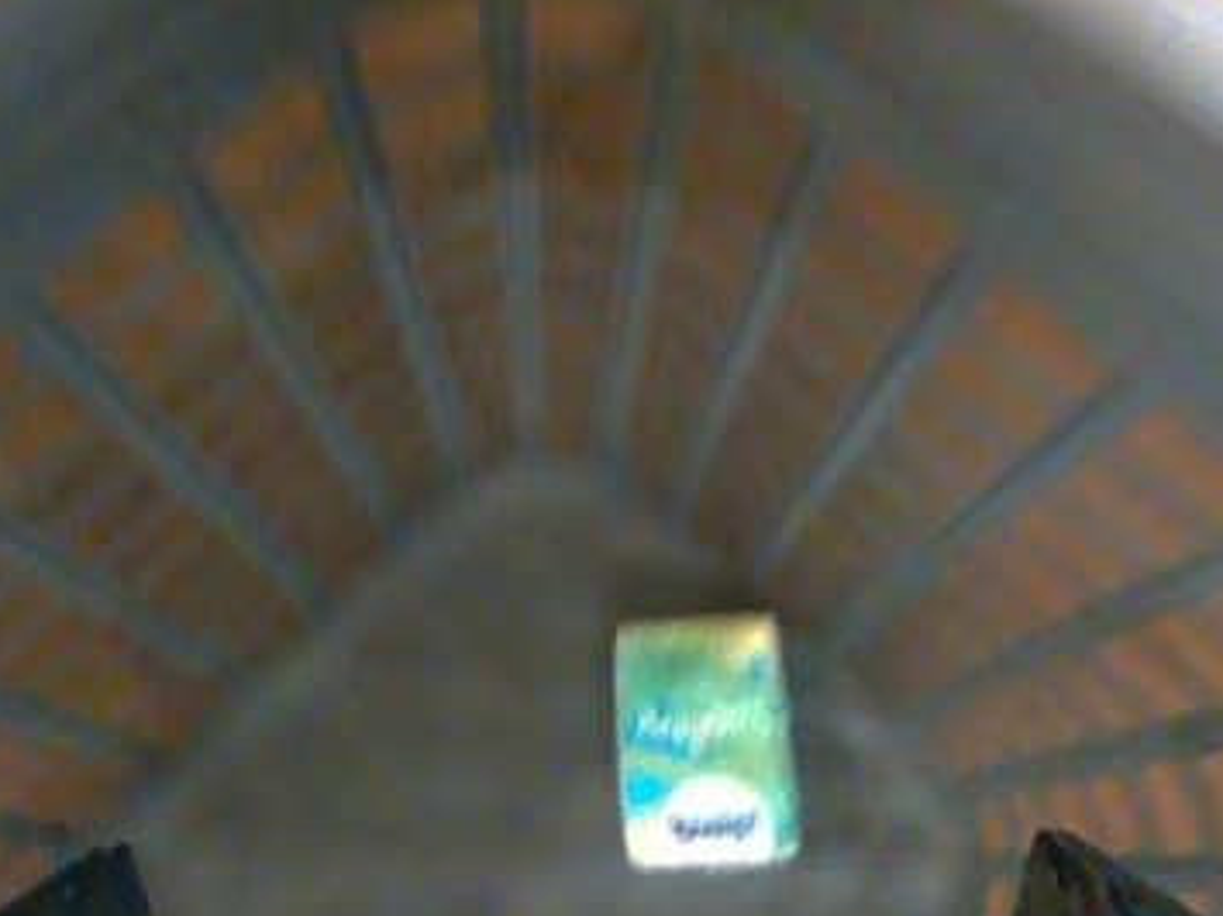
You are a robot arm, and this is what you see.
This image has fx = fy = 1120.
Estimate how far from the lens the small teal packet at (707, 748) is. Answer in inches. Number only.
14.1
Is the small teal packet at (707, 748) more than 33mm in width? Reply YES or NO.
YES
